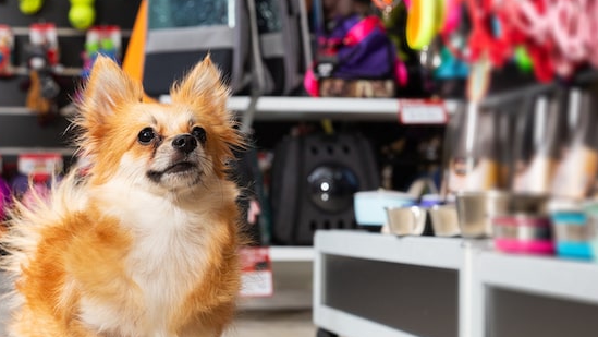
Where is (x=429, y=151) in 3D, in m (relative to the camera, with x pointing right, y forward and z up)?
(0.64, 4.75, 0.09)

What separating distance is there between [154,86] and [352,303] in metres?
1.42

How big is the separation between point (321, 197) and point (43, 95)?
305cm

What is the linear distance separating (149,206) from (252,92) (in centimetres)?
255

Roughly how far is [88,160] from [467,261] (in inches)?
36.8

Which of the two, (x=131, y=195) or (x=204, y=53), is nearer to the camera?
(x=131, y=195)

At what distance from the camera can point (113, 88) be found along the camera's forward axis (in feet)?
6.31

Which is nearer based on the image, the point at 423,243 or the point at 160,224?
the point at 160,224

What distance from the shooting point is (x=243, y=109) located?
4332 millimetres

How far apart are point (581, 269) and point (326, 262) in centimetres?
209

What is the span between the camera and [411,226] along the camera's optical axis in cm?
287

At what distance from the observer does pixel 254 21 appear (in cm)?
431

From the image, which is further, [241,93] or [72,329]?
[241,93]

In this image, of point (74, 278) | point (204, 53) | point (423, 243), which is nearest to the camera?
point (74, 278)

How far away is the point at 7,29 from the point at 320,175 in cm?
346

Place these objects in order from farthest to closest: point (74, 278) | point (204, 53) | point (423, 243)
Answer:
1. point (204, 53)
2. point (423, 243)
3. point (74, 278)

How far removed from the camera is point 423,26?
196cm

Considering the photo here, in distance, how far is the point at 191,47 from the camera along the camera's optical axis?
14.0ft

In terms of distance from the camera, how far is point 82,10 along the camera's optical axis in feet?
22.5

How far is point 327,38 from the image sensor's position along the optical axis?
4.73 metres

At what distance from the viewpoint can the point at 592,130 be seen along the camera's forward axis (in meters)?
1.14

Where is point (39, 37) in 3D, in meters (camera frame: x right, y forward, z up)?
(-1.78, 6.92, 0.90)

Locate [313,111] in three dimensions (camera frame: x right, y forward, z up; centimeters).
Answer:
(7, 445, 26)
